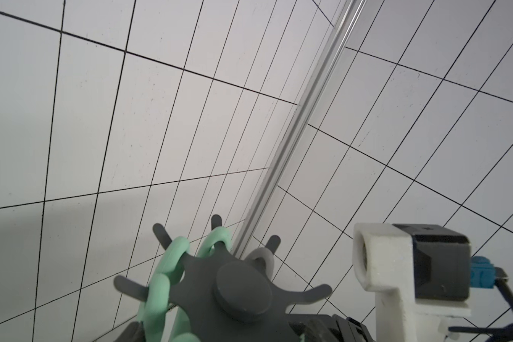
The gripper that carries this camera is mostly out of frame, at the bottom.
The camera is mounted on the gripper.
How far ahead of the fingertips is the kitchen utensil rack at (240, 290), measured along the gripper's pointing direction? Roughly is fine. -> 2 cm
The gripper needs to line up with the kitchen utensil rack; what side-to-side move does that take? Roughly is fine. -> 1 cm to the right
